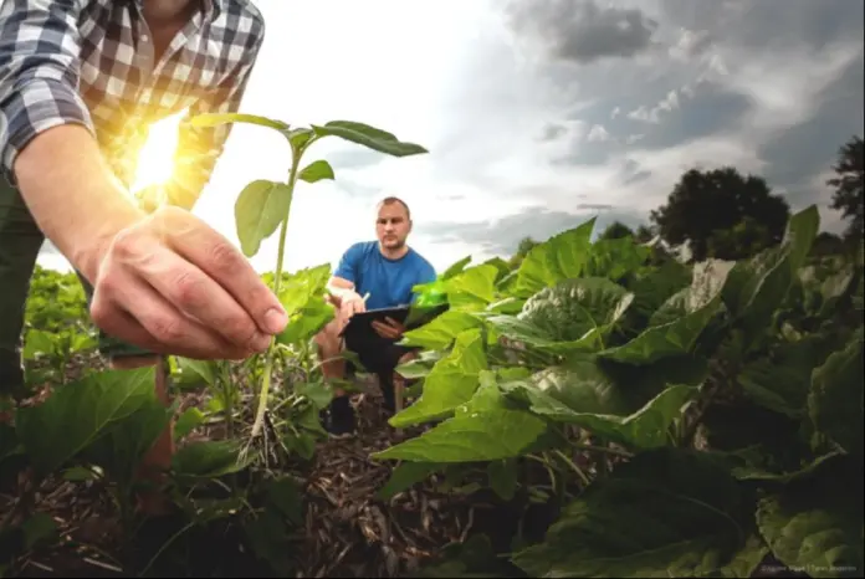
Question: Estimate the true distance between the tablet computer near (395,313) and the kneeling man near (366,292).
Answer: 117 cm

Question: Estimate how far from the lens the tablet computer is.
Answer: 220 cm

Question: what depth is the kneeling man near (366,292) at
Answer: 335 cm

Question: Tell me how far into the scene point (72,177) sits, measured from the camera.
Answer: 110 cm

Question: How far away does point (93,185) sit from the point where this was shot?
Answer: 108 cm

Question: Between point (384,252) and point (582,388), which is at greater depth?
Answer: Point (384,252)

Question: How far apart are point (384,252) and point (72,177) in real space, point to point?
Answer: 251 cm

